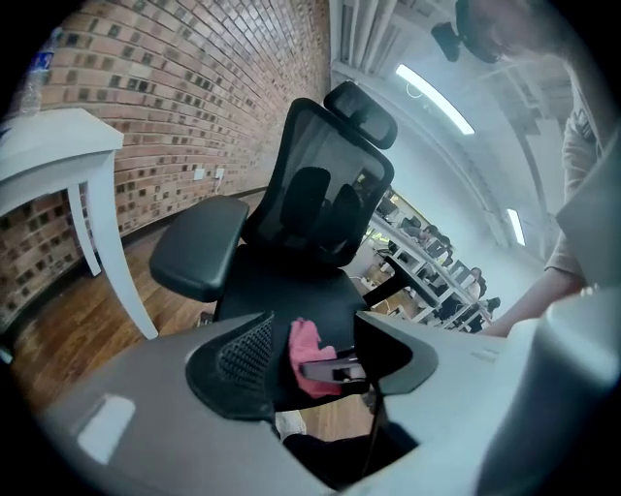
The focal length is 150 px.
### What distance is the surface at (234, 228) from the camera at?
0.191 metres

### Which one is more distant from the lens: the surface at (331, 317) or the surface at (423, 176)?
the surface at (423, 176)

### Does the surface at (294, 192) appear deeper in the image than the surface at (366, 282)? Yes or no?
no

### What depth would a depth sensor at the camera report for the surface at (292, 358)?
0.217 metres

